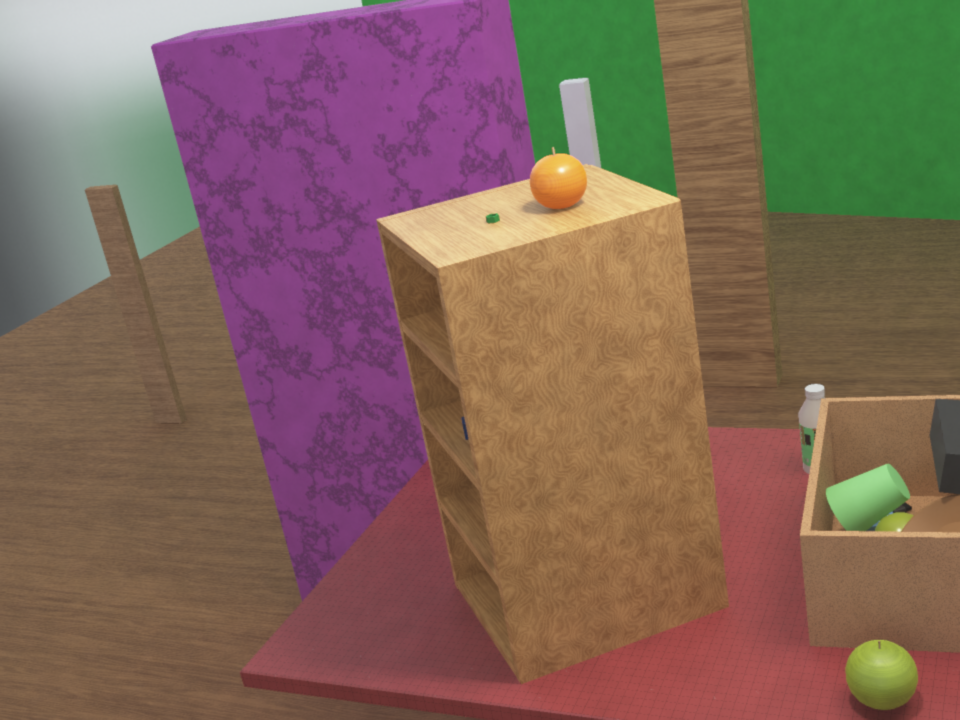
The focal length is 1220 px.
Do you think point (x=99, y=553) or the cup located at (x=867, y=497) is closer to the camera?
The cup located at (x=867, y=497)
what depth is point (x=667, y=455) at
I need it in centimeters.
161 cm
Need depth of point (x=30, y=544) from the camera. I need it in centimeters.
381 cm
